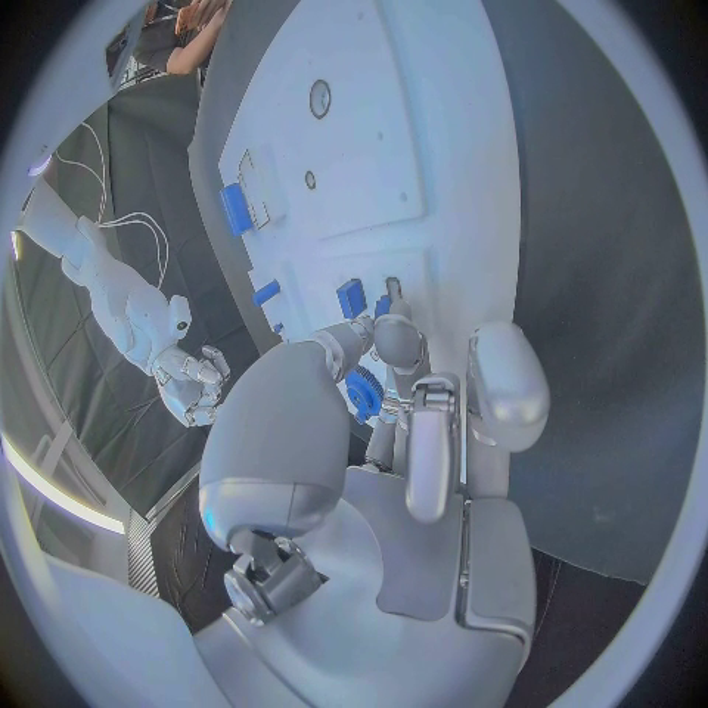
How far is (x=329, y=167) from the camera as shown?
116 millimetres

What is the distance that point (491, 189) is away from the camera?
70 mm

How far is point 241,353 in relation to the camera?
1.20 metres

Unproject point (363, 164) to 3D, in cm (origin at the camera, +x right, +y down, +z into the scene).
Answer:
(0.4, -9.3, 10.0)

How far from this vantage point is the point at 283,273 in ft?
0.76

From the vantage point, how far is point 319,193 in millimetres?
136

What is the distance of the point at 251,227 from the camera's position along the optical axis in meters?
0.25

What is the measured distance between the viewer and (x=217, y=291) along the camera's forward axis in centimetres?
95.0

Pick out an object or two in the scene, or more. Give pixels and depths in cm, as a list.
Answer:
- blue block (353, 295): 15.1 cm

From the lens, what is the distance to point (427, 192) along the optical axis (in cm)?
9.1

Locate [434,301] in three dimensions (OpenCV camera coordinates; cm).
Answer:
(5.1, -2.9, 12.4)

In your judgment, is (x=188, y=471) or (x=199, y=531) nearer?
(x=199, y=531)

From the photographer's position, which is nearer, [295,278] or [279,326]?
[295,278]

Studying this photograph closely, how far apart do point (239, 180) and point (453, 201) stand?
25.8 cm

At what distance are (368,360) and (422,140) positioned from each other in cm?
17.0

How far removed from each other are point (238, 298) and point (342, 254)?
1.850 ft

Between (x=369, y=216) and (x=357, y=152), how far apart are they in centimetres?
3.4

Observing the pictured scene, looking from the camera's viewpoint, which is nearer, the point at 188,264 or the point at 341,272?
the point at 341,272
